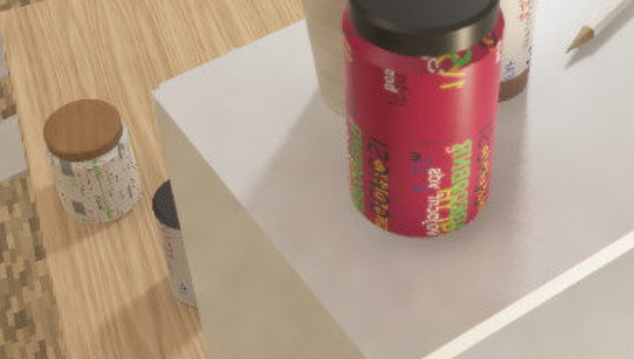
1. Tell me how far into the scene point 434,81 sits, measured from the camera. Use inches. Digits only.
16.5
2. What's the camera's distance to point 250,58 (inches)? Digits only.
23.3
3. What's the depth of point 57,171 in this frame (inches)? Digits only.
40.1
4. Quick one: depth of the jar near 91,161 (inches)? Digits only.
39.5
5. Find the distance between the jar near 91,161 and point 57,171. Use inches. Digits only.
1.6
